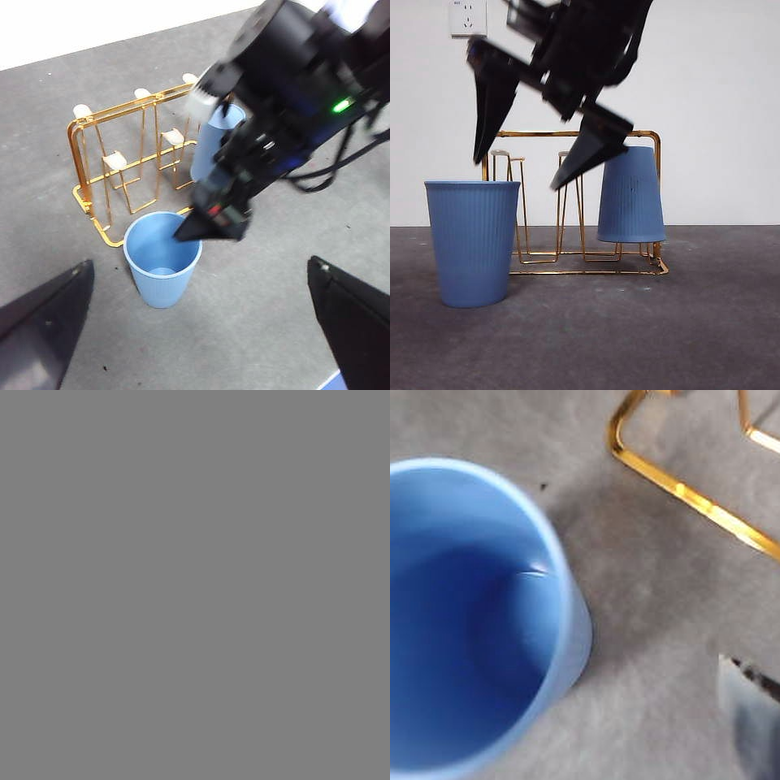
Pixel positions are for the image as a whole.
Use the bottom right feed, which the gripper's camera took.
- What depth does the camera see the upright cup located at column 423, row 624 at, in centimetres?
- around 21.9 cm
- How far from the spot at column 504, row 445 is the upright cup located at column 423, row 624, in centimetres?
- around 9.5 cm
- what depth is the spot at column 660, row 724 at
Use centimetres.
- around 23.8 cm
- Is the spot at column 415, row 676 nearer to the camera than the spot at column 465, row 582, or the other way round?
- the spot at column 415, row 676
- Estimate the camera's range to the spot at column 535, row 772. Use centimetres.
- around 24.4 cm
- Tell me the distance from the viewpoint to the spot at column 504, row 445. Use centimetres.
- around 26.8 cm
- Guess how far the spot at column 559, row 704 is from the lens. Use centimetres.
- around 24.7 cm
